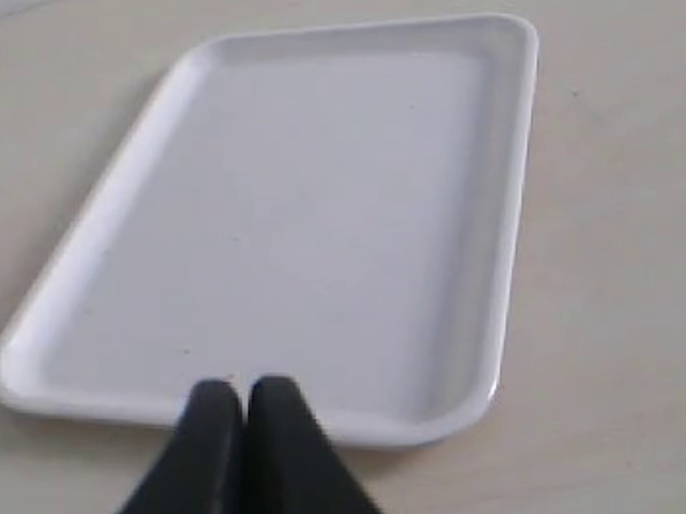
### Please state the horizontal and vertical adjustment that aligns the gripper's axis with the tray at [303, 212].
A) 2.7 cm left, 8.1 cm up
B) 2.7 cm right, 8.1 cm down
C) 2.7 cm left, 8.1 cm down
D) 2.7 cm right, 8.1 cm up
B

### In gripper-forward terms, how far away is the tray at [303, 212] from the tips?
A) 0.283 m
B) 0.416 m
A

